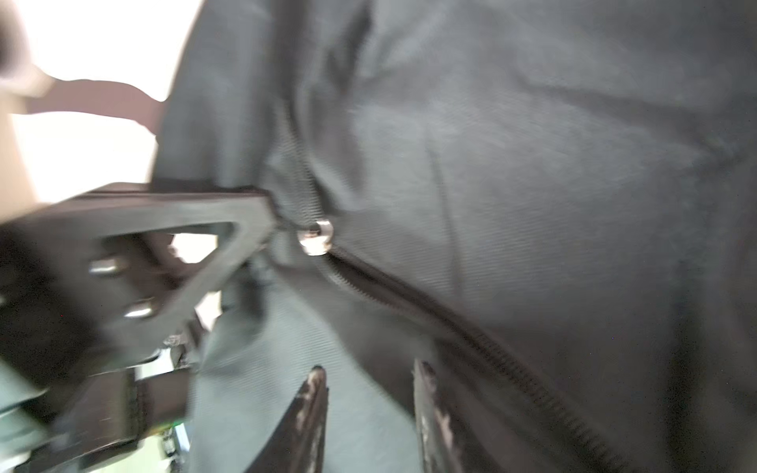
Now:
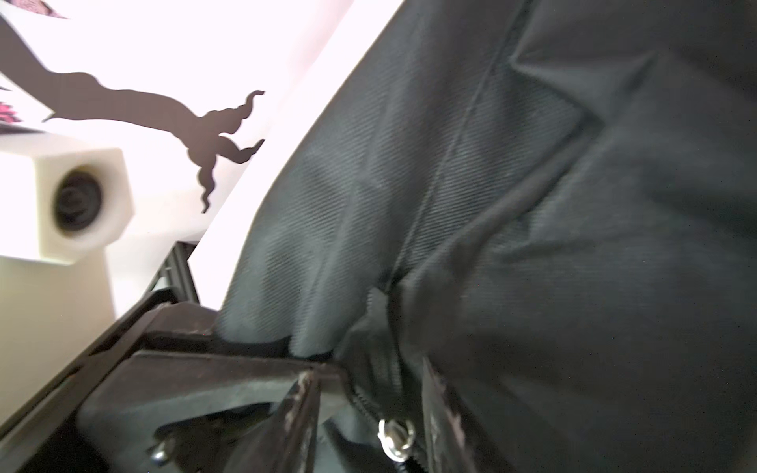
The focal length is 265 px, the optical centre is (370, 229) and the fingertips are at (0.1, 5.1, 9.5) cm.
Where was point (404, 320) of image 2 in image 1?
[306, 136]
